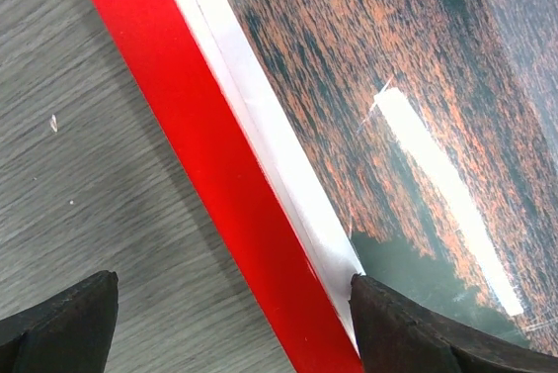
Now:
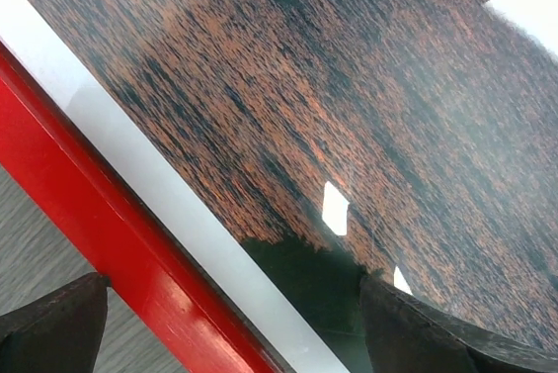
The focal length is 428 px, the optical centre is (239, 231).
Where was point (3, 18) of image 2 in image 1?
out of view
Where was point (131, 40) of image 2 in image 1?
[292, 14]
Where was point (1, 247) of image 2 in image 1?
[90, 199]
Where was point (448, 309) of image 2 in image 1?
[532, 335]
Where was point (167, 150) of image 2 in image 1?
[300, 127]
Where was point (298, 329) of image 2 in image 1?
hidden
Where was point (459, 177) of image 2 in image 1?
out of view
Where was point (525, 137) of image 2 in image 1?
out of view
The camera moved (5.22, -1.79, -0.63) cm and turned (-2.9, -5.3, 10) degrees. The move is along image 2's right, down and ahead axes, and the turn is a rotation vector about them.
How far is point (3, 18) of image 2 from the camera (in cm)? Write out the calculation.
Same point in image 1: out of view, so can't triangulate
Estimated depth ≈ 14.0 cm
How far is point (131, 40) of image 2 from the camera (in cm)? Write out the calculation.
Same point in image 1: (292, 14)
Lens distortion: small
With the camera's turn undone = (292, 14) rotated by (2.9, 5.3, -10) degrees = (292, -26)
Shift in x = 292 - 131 = 161 px
Pixels from centre = 292 - 239 = 53 px
Depth = (focal length · move right - pixels from centre · move ahead) / shift = (428 · 5.22 - 53 · (-0.63)) / 161 = (2234.16 - (-33.39)) / 161 = 2267.55 / 161 = 14.1 cm
